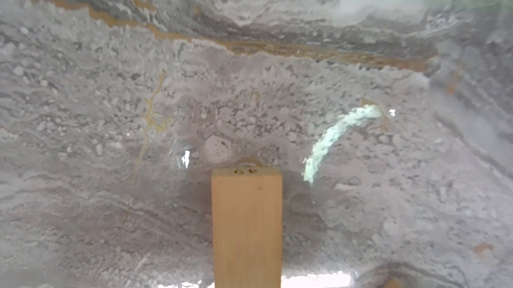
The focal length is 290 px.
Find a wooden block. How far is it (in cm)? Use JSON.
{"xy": [245, 188], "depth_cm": 9.9}
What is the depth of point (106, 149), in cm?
11.0
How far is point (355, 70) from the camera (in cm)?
11.1
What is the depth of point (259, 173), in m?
0.101
